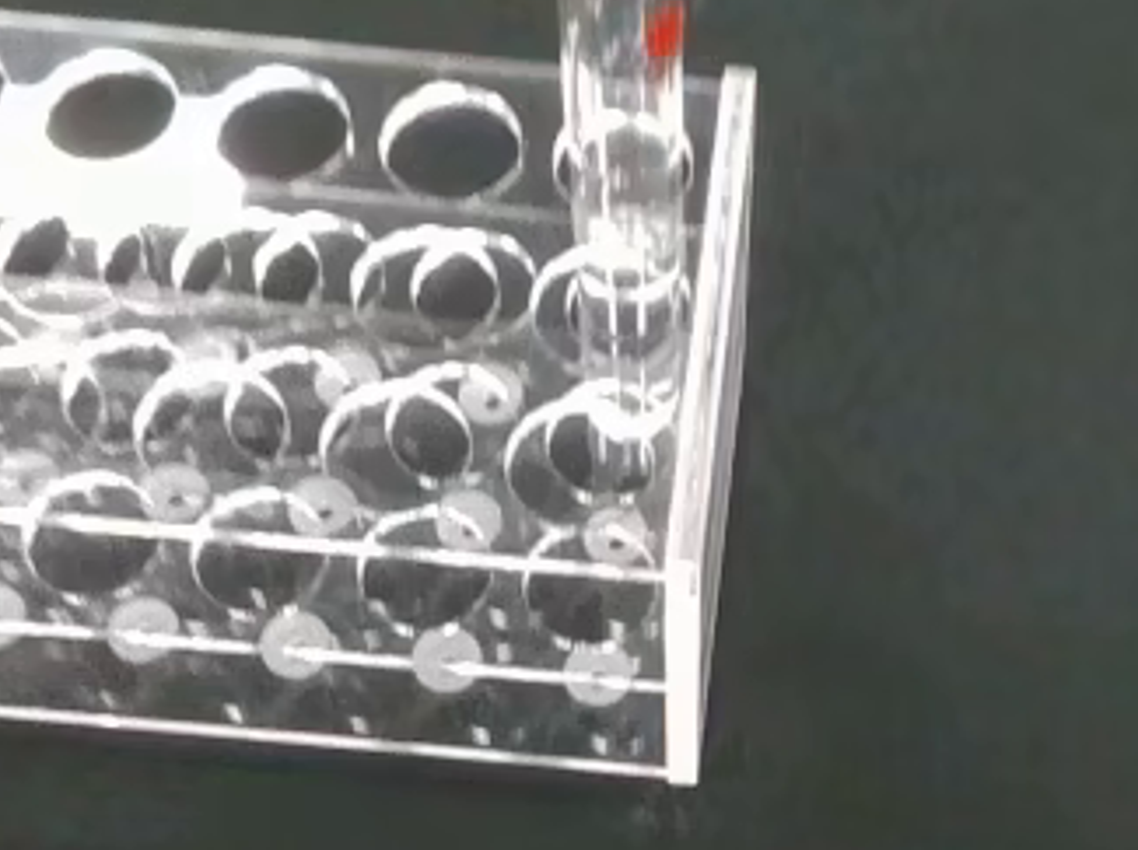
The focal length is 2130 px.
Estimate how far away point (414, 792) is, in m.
0.330
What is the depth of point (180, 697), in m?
0.332
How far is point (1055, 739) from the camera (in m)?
0.339
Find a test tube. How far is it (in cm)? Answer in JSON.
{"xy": [607, 162], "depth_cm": 28.3}
